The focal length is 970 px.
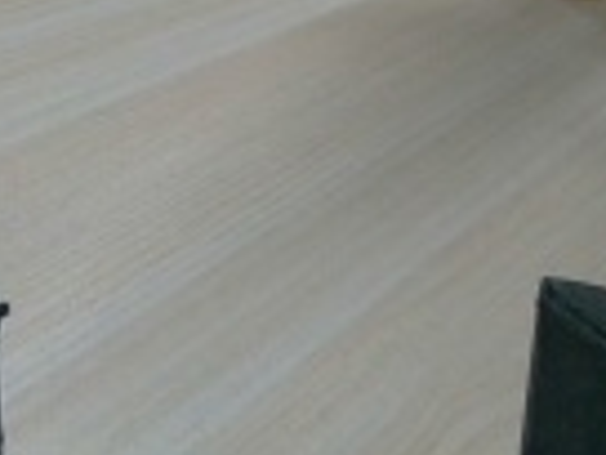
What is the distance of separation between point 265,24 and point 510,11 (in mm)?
105

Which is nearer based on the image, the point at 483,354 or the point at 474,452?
the point at 474,452

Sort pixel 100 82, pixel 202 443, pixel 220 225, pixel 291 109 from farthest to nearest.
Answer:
pixel 291 109 > pixel 100 82 > pixel 220 225 > pixel 202 443

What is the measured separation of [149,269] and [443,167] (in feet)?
0.327

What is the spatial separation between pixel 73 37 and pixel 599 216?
15.3cm

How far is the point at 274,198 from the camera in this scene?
0.781 ft

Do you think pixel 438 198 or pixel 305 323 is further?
pixel 438 198

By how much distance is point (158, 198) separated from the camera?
223 millimetres

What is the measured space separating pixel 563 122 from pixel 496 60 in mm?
31

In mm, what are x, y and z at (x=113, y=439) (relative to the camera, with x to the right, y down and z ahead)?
(-35, 39, 174)

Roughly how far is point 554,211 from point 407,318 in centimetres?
7.2

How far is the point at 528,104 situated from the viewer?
312 millimetres

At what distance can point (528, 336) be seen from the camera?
0.236m

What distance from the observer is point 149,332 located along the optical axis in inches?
7.68

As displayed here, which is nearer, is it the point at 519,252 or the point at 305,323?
the point at 305,323

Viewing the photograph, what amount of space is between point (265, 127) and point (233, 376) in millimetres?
84

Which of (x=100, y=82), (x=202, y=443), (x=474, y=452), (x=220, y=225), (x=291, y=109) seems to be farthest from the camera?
(x=291, y=109)

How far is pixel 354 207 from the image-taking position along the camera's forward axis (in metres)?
0.247

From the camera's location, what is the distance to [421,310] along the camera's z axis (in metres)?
0.229

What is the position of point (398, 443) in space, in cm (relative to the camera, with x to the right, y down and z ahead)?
(1.9, 4.4, 19.9)

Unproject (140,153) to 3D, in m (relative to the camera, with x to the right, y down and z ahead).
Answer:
(-0.040, -0.018, 0.232)

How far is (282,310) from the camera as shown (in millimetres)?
213

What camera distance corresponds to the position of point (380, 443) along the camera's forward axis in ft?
0.646
